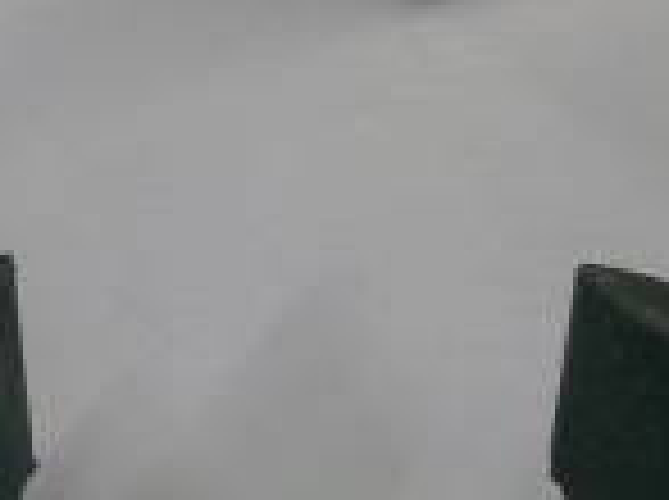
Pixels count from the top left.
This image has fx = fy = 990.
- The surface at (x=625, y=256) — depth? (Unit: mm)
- Around 170 mm
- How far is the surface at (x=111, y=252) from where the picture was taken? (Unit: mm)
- Around 144 mm
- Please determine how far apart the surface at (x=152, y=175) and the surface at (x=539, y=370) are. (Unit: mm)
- Around 66 mm
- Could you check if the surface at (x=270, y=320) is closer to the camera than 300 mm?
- Yes
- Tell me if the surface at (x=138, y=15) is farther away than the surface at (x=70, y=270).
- Yes
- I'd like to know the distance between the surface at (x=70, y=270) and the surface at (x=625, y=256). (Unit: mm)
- Around 91 mm
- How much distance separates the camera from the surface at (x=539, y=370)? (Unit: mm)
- Around 151 mm
